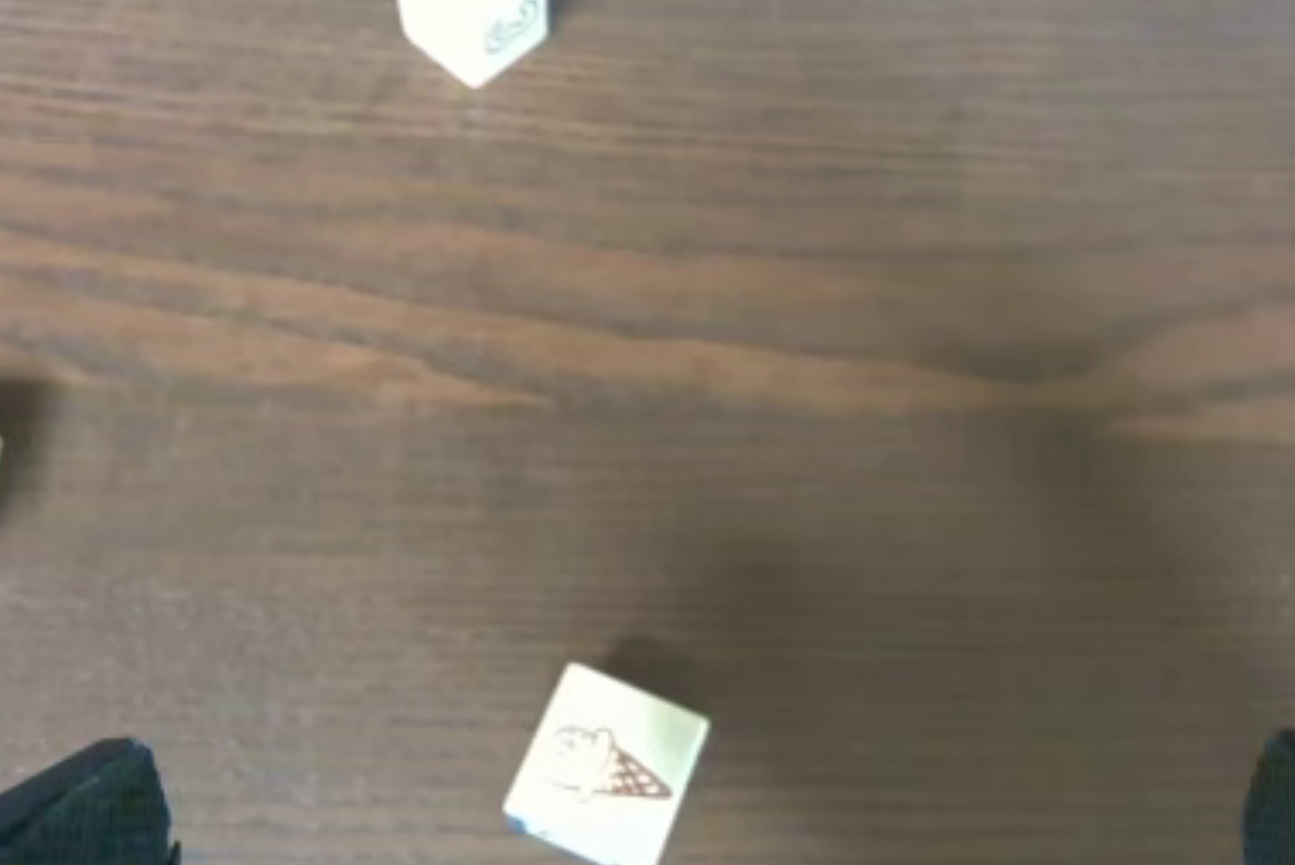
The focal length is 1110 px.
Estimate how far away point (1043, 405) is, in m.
0.285
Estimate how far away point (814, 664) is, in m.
0.251
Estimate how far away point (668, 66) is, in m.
0.320
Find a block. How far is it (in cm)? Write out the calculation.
Location: (613, 753)
Edges: (572, 853), (640, 693)
Size in the image = √((640 − 572)² + (853 − 693)²) = 174 px
Physical size ≈ 3.2 cm
Depth = focal length × physical size / size in the image = 1110 × 3.2 / 174 = 20.4 cm
